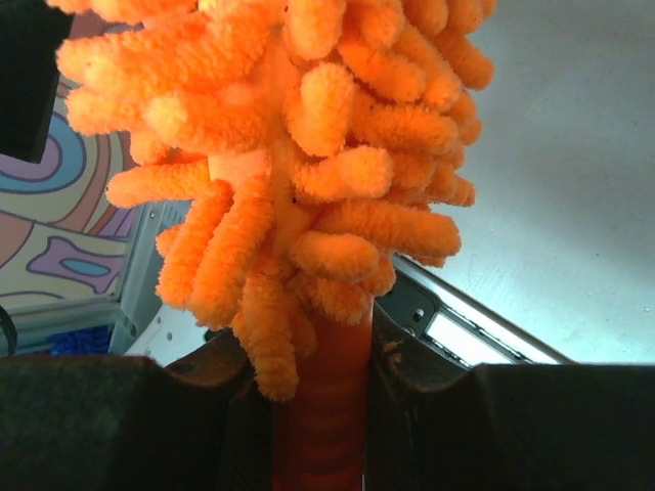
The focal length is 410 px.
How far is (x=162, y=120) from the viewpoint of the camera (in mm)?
63

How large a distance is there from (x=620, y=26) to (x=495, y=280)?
0.575 ft

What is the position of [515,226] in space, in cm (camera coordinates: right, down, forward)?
(13.3, -1.6, 28.4)

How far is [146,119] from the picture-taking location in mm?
66

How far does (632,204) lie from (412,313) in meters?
0.16

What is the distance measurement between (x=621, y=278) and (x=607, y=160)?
75 millimetres

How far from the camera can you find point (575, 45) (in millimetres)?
259

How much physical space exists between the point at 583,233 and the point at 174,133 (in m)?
0.28

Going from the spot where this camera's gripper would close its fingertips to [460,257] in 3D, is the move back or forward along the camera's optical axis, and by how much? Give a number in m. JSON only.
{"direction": "forward", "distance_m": 0.158}

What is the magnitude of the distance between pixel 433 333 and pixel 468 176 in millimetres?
125

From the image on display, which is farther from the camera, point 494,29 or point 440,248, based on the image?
point 494,29

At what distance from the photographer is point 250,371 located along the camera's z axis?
76 millimetres

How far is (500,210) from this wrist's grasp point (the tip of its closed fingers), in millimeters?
194

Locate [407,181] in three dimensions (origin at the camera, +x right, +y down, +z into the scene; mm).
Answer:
(16, -14, 81)

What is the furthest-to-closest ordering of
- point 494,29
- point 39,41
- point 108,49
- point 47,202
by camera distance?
point 47,202, point 494,29, point 39,41, point 108,49

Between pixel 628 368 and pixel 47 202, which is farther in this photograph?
pixel 47 202

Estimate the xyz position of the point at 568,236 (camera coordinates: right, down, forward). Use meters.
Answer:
(0.160, -0.009, 0.266)

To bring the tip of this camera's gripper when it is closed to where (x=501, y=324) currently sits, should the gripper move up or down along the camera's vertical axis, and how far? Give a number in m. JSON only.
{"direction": "down", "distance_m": 0.037}

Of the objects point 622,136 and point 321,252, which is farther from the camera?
point 622,136

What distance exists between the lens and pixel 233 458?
6.2 centimetres

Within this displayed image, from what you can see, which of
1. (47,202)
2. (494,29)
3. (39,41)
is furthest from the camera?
(47,202)

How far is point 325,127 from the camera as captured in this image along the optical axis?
0.225ft

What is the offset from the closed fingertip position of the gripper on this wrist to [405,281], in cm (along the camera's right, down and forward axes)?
(6.5, 0.8, 17.7)

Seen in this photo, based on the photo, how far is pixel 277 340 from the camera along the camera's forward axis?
0.249 feet

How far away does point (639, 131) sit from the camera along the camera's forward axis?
0.24m

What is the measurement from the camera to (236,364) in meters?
0.08
